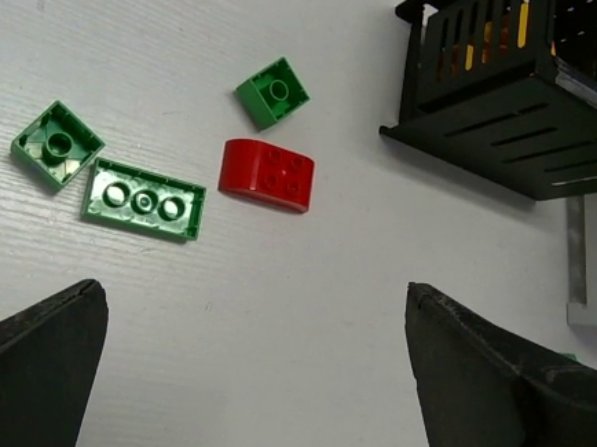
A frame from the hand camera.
If you numbered the small green brick located at [273, 94] and the square green brick located at [55, 145] from left to right, which would get number 1: the small green brick located at [273, 94] or the square green brick located at [55, 145]? the square green brick
To set a sponge in the same half of the image as the square green brick located at [55, 145], should the robot put it in the left or right half? left
